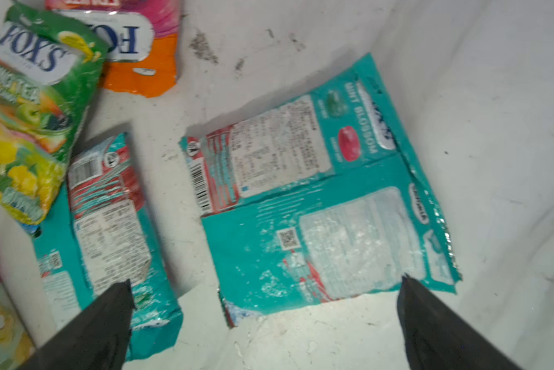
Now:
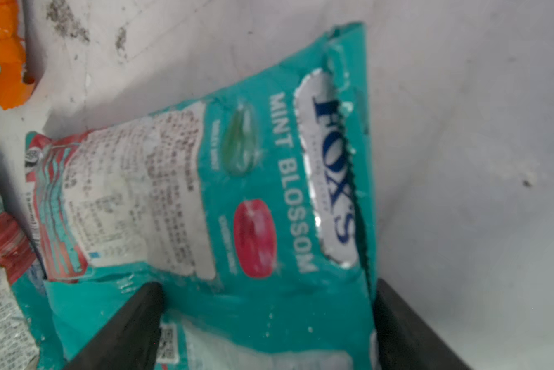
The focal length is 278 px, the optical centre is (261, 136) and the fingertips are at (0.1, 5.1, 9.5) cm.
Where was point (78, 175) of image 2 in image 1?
[241, 142]
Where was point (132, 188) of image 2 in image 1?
[276, 140]
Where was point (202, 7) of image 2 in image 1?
[293, 55]
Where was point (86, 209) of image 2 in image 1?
[246, 158]
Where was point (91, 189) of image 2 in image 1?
[251, 146]
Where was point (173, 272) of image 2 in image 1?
[302, 178]
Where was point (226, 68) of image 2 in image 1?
[303, 87]
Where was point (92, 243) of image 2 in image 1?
[245, 180]
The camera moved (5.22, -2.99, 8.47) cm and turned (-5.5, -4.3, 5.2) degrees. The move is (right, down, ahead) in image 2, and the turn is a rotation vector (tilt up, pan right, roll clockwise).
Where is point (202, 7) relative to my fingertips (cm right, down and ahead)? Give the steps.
Same point in image 1: (293, 55)
Lens distortion: small
Without the rotation = (293, 55) rotated by (5.5, 4.3, -5.2) degrees = (307, 20)
Shift in x = 307 - 202 = 105 px
Pixels from centre = 307 - 261 = 46 px
Depth = (focal length * move right - pixels from centre * move ahead) / shift = (278 * 5.22 - 46 * 8.47) / 105 = (1451.16 - 389.62) / 105 = 1061.54 / 105 = 10.1 cm
Right of the camera ~ -2.1 cm
Down from the camera ~ -4.4 cm
From the fingertips = (right, down, depth) - fingertips = (-2.1, -4.4, 10.1) - (0.1, 5.1, 9.5) = (-2.2, -9.5, 0.6) cm
Between the fingers? no
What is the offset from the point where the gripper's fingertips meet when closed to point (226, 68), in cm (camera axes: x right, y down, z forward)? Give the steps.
Same point in image 1: (303, 87)
Lens distortion: small
Without the rotation = (303, 87) rotated by (5.5, 4.3, -5.2) degrees = (320, 53)
Shift in x = 320 - 226 = 94 px
Pixels from centre = 320 - 261 = 59 px
Depth = (focal length * move right - pixels from centre * move ahead) / shift = (278 * 5.22 - 59 * 8.47) / 94 = (1451.16 - 499.73) / 94 = 951.43 / 94 = 10.1 cm
Right of the camera ~ -1.3 cm
Down from the camera ~ -2.3 cm
From the fingertips = (right, down, depth) - fingertips = (-1.3, -2.3, 10.1) - (0.1, 5.1, 9.5) = (-1.4, -7.4, 0.6) cm
Between the fingers? no
